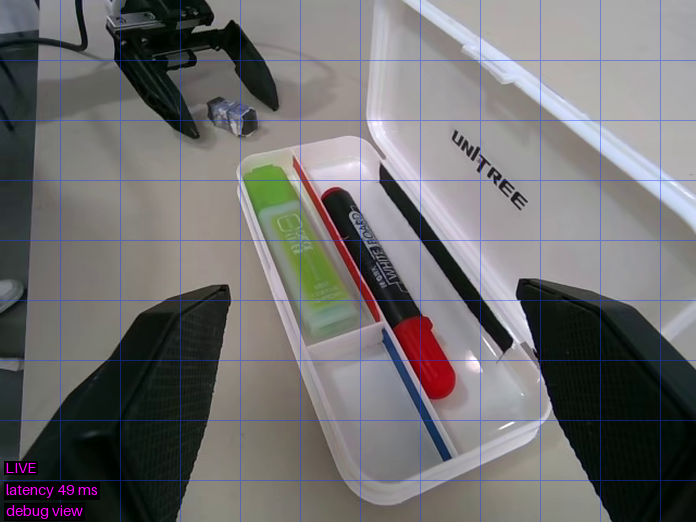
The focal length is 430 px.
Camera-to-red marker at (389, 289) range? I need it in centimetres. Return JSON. {"answer_cm": 19.5}
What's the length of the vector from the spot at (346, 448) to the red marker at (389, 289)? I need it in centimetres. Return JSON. {"answer_cm": 7.1}
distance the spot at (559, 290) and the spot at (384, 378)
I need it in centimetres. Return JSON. {"answer_cm": 10.9}
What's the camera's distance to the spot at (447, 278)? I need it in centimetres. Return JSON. {"answer_cm": 21.6}
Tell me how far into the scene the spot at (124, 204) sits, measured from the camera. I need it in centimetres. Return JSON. {"answer_cm": 26.2}
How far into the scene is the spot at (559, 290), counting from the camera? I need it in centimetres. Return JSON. {"answer_cm": 8.7}
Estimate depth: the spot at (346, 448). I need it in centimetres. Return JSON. {"answer_cm": 15.5}
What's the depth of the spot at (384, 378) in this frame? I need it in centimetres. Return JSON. {"answer_cm": 18.3}
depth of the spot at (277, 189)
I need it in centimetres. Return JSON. {"answer_cm": 23.9}
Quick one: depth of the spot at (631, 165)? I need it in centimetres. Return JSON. {"answer_cm": 11.8}
